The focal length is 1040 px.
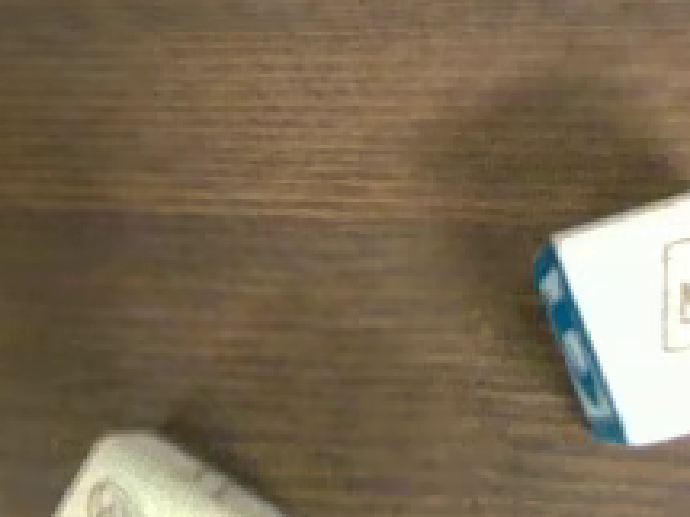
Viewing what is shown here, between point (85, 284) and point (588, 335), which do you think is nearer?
point (588, 335)

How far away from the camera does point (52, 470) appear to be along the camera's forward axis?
183 millimetres

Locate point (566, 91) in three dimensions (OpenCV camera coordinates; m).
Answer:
(0.037, -0.029, 0.188)

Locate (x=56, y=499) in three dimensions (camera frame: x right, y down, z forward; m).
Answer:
(-0.051, 0.043, 0.182)

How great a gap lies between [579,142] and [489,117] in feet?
0.050

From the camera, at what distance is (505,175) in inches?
7.35

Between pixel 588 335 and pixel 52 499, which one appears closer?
pixel 588 335

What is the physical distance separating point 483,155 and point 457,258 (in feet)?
0.061

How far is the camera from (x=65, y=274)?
0.188 metres

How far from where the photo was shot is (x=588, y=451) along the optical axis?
179 millimetres

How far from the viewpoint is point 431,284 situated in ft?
0.605

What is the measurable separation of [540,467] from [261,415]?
0.150 ft

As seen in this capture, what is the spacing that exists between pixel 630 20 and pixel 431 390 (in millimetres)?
72

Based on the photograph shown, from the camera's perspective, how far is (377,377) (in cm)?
18.2

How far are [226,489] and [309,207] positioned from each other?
0.172ft

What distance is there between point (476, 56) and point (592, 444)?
0.068 meters

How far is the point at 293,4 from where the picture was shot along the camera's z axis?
0.637 feet

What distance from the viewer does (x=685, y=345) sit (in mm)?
151

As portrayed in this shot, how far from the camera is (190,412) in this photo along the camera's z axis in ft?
0.600

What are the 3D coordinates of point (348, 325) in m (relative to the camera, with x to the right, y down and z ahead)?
(0.000, 0.011, 0.184)
